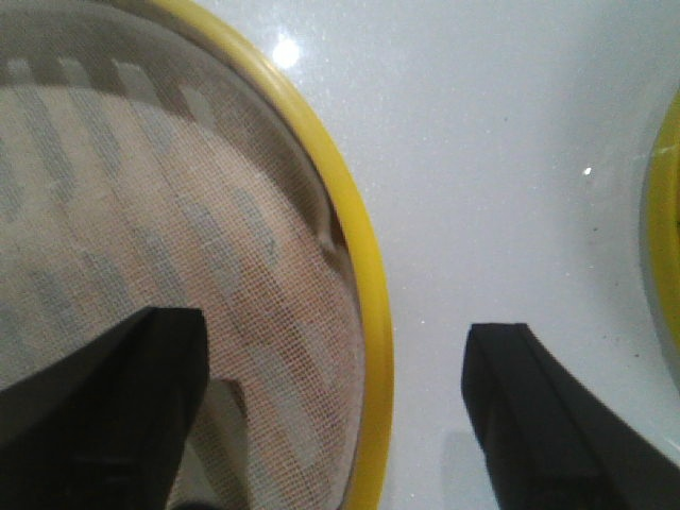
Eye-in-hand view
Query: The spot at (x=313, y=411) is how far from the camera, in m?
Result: Its depth is about 0.15 meters.
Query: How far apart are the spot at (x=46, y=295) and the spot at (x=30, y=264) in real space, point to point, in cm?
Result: My estimate is 1 centimeter.
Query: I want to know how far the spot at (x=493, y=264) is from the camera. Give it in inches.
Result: Approximately 7 inches.
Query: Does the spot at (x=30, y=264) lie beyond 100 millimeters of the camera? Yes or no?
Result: Yes
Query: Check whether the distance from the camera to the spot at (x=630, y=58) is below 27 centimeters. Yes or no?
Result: Yes
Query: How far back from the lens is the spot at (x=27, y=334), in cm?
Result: 15 centimeters from the camera.
